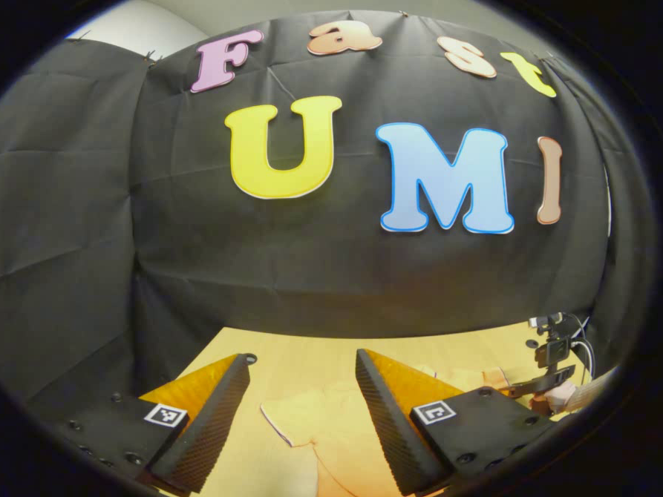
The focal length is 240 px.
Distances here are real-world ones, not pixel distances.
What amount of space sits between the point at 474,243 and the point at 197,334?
100.3 cm

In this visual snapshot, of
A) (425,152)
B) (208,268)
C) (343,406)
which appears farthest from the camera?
(208,268)

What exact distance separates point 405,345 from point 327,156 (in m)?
0.669

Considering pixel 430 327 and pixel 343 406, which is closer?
pixel 343 406

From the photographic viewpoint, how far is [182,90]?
23.30 inches

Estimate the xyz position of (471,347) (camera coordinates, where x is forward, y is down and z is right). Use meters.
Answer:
(0.591, 0.346, 0.449)

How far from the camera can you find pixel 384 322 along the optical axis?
0.679 meters

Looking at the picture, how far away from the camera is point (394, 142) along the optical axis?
57.3 cm

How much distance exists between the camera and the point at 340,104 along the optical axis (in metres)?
0.585

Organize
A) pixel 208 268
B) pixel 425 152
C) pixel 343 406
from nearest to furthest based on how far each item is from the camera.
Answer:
pixel 343 406 < pixel 425 152 < pixel 208 268

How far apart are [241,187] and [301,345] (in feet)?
1.865

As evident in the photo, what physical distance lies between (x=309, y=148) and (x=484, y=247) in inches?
23.78

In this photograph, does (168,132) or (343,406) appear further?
(168,132)

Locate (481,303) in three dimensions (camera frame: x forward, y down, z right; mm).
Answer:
(639, 199, 491)

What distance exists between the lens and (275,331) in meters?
0.708

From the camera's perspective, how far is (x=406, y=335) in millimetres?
683

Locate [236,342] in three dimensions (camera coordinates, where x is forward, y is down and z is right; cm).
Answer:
(64.4, 33.6, -28.7)

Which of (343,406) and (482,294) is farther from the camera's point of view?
(482,294)

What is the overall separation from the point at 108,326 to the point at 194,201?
2.124 feet

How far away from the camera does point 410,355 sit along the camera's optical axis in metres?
0.598

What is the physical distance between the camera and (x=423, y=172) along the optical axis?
575 mm

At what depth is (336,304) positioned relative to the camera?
0.679m

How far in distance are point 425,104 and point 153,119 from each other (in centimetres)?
99.9
